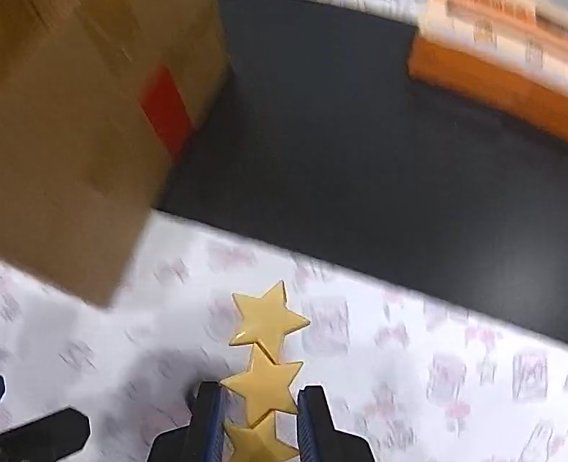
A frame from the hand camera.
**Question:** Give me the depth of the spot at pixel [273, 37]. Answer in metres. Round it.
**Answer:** 0.48

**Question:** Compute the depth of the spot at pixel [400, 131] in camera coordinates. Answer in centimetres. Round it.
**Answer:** 42

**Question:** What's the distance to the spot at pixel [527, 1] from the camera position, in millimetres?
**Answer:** 409

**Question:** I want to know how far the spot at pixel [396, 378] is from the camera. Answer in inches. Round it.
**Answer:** 13

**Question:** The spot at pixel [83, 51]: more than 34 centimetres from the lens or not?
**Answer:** No

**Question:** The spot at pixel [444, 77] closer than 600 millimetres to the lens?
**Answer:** Yes

